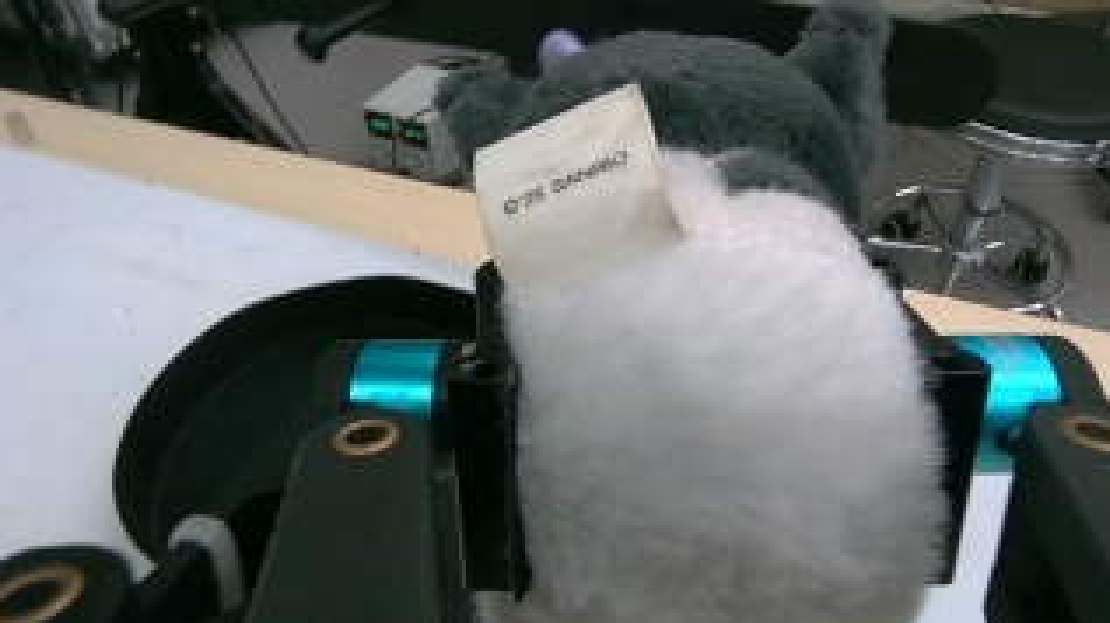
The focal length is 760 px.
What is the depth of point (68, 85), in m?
1.161
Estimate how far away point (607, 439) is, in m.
0.073
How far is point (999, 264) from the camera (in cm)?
126.3
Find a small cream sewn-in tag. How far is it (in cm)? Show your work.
Location: (572, 187)
Edge pixels: (485, 223), (660, 160)
Apparent span = √((660 − 485)² + (223 − 160)²) = 186 px
Real span ≈ 2.1 cm
Distance from the camera = focal length × real span ÷ apparent span = 760 × 2.1 ÷ 186 = 8.6 cm
